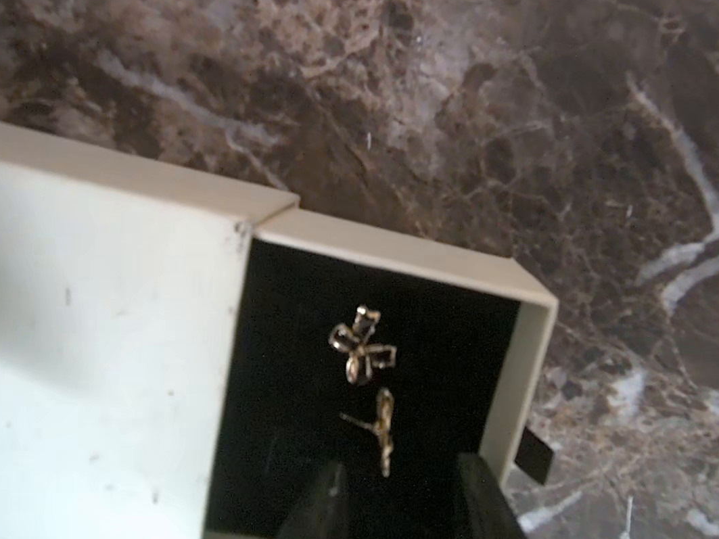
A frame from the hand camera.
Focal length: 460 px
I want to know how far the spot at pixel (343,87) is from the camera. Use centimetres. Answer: 11.1cm
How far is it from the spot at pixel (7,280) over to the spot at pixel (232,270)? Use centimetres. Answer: 4.0cm
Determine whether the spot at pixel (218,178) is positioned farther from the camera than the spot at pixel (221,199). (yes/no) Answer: Yes
